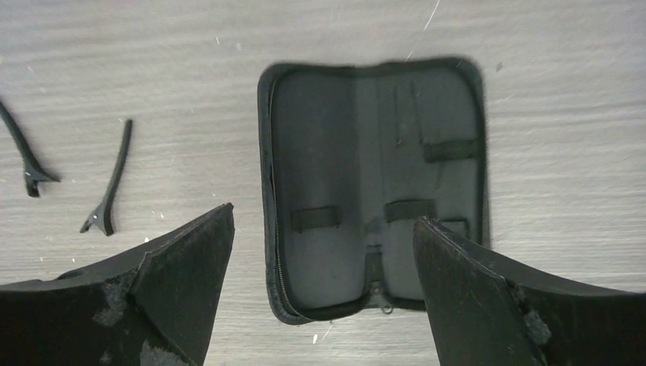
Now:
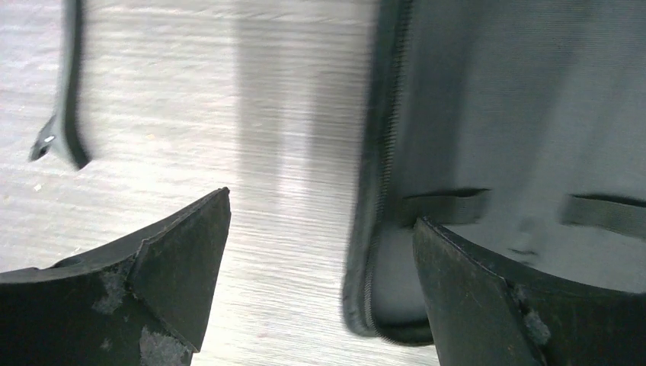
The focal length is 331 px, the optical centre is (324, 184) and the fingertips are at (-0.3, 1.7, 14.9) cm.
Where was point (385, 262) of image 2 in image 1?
[290, 256]
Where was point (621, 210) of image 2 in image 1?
[411, 207]
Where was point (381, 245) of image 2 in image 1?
[285, 242]
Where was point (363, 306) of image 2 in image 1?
[281, 292]
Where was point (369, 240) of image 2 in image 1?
[276, 240]
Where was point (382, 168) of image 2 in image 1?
[274, 194]
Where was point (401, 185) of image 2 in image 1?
[287, 204]
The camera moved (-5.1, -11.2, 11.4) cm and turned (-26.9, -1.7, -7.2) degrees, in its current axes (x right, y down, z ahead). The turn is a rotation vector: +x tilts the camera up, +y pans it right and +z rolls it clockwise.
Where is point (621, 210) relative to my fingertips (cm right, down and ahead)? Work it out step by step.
Match in image 1: (411, 207)
Lens distortion: small
Without the rotation = (411, 207) rotated by (26.9, 1.7, 7.2) degrees = (435, 57)
Disparity in x = 435 - 621 = -186 px
Pixels from centre = 435 - 324 = 111 px
Depth = (focal length * move right - pixels from centre * move ahead) / disparity = (331 * (-5.1) - 111 * 11.4) / (-186) = (-1688.1 - 1265.4) / (-186) = -2953.5 / (-186) = 15.9 cm
Right of the camera = (x - centre x) * depth / focal length = (621 - 324) * 15.9 / 331 = 14.3 cm
Down from the camera = (y - centre y) * depth / focal length = (210 - 184) * 15.9 / 331 = 1.2 cm
From the fingertips = (right, down, depth) - fingertips = (14.3, 1.2, 15.9) - (-0.3, 1.7, 14.9) = (14.6, -0.5, 1.0) cm
If I closed now, would that point be between the fingertips? no
